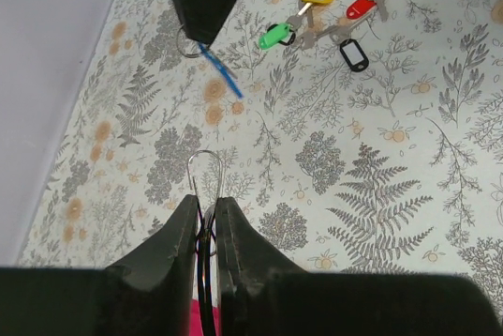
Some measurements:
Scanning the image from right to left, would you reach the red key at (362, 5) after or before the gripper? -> before
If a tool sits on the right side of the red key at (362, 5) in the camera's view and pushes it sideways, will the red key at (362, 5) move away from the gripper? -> no
